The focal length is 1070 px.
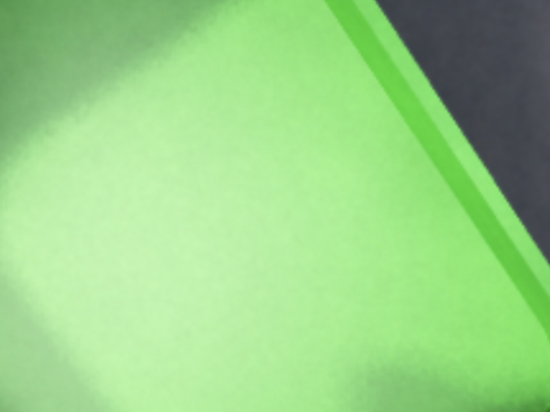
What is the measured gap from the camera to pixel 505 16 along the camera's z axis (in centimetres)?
23.0

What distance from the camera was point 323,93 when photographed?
229 mm

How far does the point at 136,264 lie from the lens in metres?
0.236

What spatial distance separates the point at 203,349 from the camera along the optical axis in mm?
242

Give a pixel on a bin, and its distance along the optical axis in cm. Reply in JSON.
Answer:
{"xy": [113, 287], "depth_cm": 23.7}
